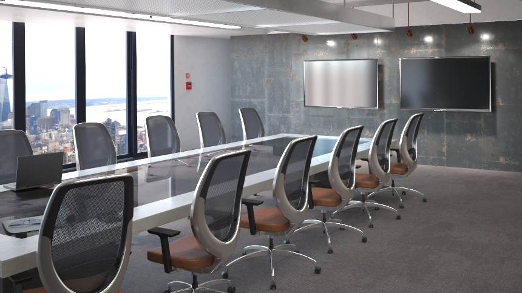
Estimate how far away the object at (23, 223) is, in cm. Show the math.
Edge pixels: (9, 224), (41, 220)
Physical span ≈ 19.5 cm
Apparent span = √((41 - 9)² + (224 - 220)²) = 32 px
Focal length ≈ 540 px
Distance from the camera = focal length · physical span / apparent span = 540 · 19.5 / 32 = 329.1 cm
